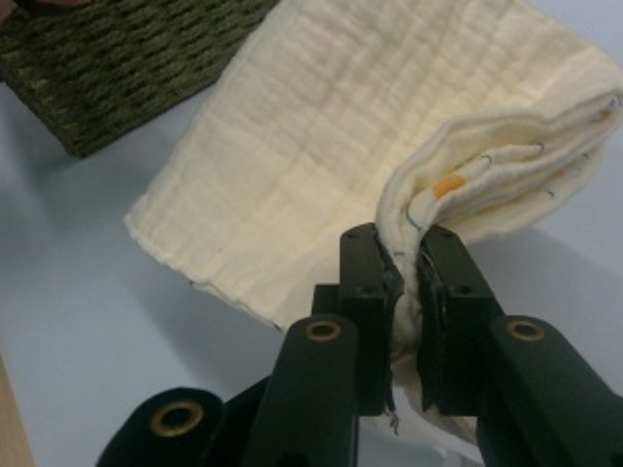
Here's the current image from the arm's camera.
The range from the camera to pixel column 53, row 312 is 0.254 m.
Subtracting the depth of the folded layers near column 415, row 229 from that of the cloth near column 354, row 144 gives 0.067 m.
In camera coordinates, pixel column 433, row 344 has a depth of 0.079 m.
